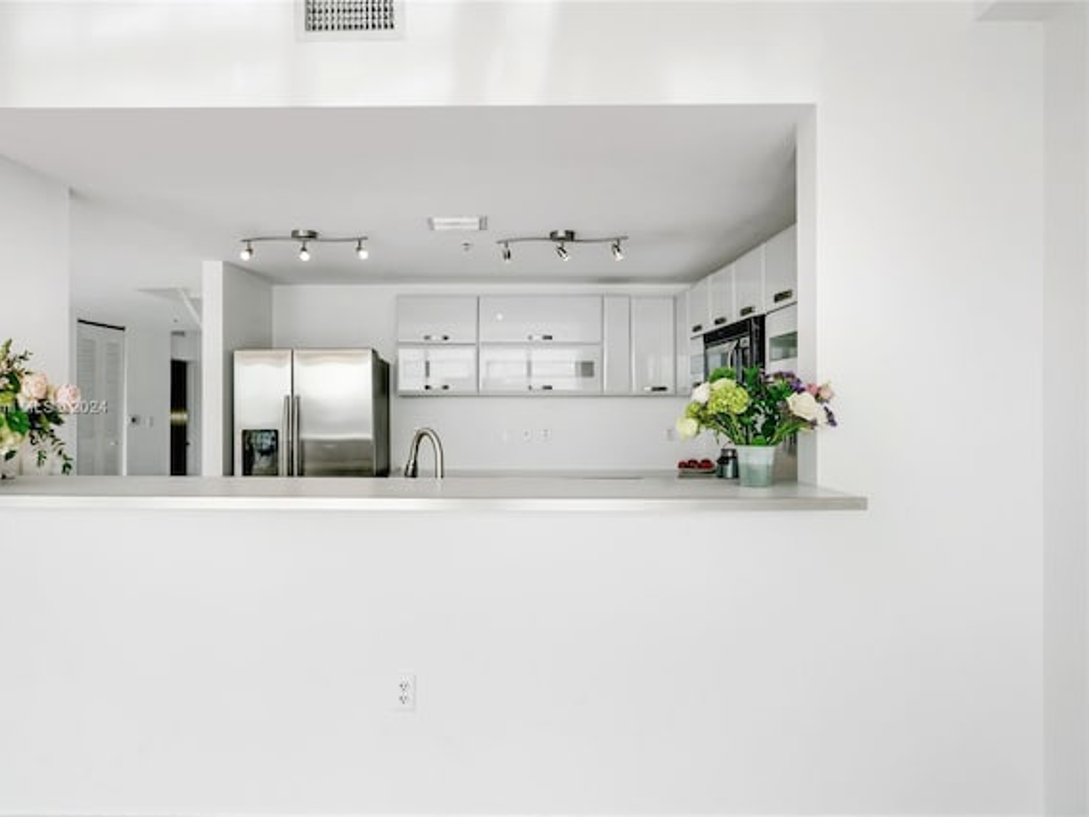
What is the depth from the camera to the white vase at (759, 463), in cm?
209.2
